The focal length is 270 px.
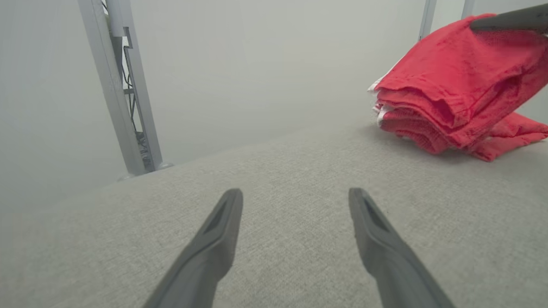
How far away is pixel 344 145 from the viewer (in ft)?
1.120

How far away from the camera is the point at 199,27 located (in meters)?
0.537

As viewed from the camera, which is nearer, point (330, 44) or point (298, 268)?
point (298, 268)

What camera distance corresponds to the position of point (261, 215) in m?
0.205

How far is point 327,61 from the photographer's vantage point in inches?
28.86

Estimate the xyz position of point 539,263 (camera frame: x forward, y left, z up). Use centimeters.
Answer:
(15.2, -17.1, -7.1)

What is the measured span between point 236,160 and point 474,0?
3.266ft

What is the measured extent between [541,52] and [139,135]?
2.031 feet

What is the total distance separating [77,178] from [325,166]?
1.476ft

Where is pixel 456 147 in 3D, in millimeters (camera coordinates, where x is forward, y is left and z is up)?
(291, -210, 8)

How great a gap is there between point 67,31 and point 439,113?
1.774 feet

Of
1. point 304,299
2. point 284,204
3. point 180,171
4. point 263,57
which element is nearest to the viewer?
point 304,299

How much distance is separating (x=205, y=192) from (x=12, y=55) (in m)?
0.383

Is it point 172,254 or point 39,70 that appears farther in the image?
point 39,70

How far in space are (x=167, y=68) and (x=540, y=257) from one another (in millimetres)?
582

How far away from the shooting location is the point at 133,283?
0.153m

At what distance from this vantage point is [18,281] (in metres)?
0.160

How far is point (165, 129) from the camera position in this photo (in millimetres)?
573

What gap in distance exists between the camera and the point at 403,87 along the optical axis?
32.8 centimetres

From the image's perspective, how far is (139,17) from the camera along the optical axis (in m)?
0.481

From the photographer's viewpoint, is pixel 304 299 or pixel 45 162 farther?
pixel 45 162

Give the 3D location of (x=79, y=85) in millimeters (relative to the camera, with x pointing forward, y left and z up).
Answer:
(456, 313, 111)

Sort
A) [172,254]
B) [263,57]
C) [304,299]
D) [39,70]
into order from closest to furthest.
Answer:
1. [304,299]
2. [172,254]
3. [39,70]
4. [263,57]
